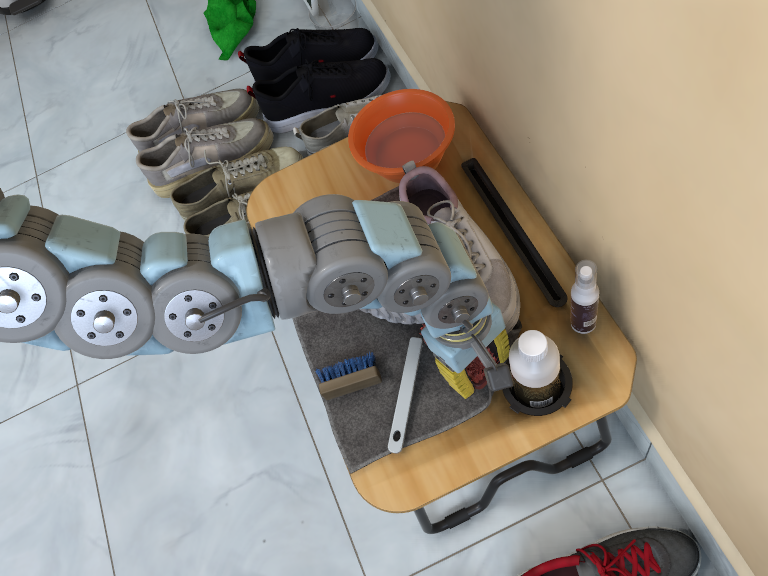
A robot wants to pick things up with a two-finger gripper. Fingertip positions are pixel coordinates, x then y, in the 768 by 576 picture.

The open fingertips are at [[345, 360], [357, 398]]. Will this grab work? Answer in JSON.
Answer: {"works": true}

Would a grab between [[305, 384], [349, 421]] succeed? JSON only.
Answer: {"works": false, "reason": "slips"}

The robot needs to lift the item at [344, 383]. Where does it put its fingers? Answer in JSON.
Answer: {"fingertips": [[350, 355], [363, 400]]}

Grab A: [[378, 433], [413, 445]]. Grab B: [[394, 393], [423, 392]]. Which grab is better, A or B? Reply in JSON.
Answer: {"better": "B", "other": "off_balance"}

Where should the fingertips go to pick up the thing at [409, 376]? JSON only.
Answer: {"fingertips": [[393, 394], [422, 399]]}

